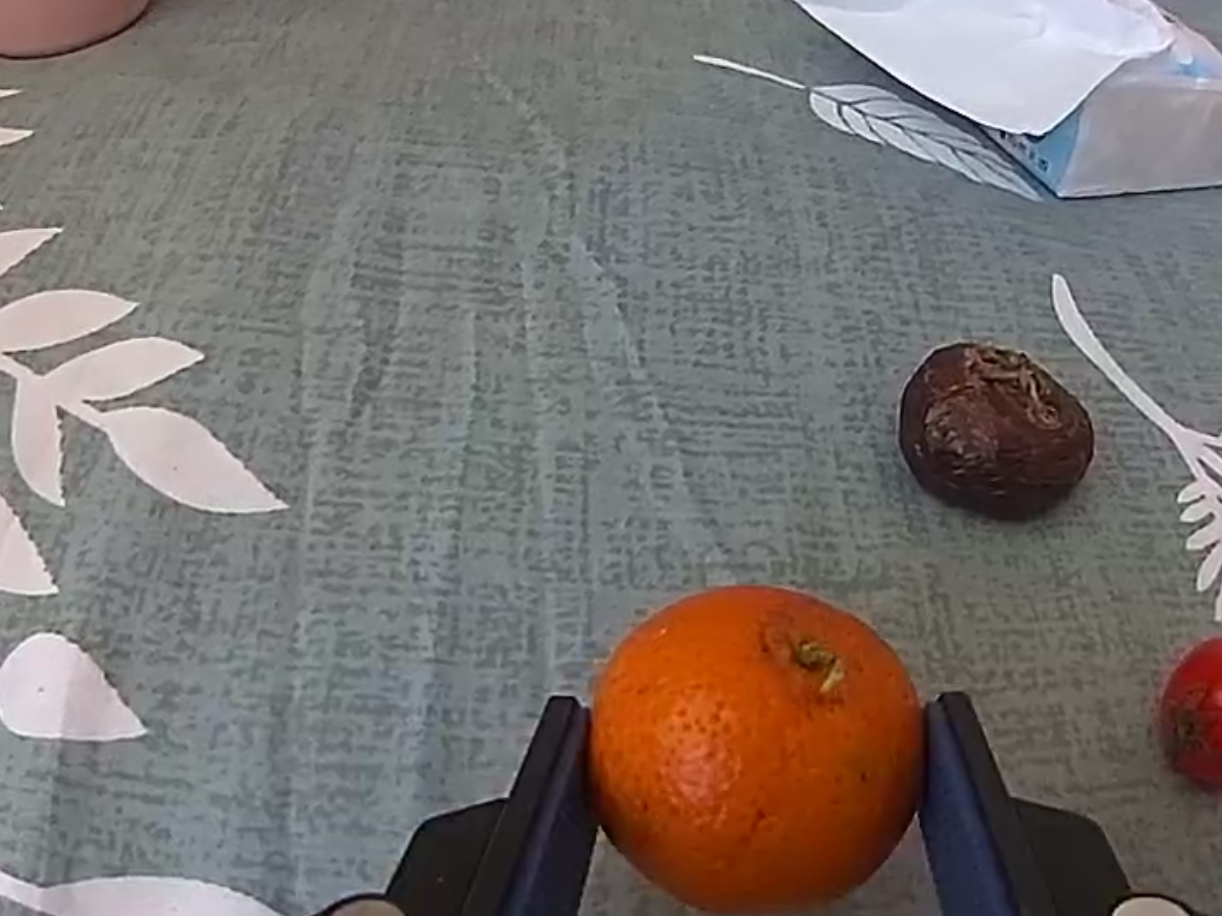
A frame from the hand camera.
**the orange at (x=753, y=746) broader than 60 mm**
No.

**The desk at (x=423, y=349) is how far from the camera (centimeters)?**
20.4 cm.

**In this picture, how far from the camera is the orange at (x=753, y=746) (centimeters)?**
10.3 cm.

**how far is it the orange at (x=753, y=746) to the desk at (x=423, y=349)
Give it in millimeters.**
131 mm.

